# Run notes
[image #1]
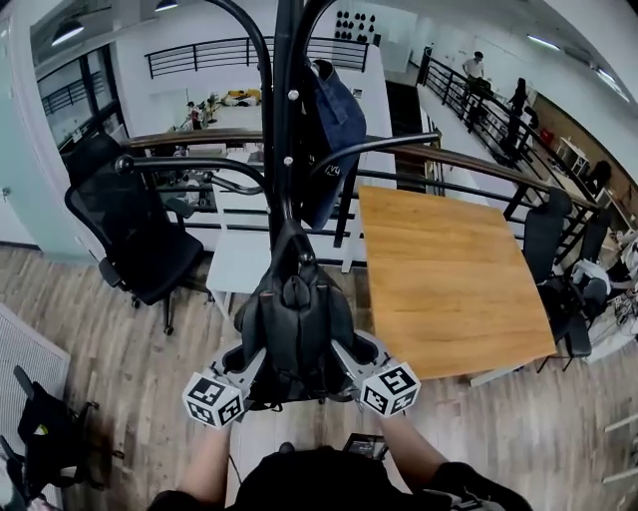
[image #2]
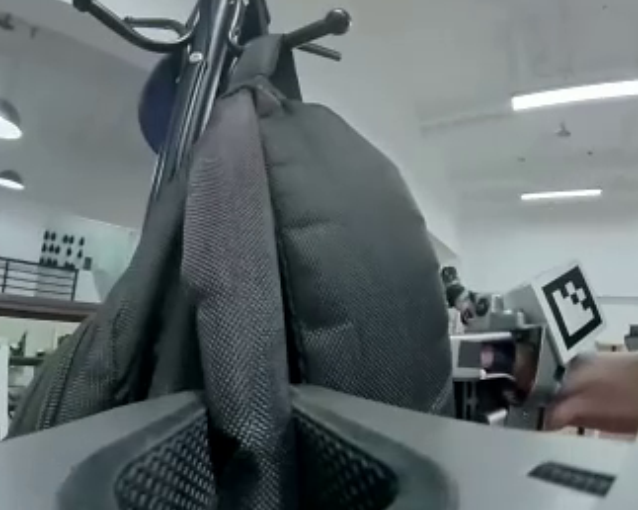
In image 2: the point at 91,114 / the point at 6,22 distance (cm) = 141
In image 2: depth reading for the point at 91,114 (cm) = 261
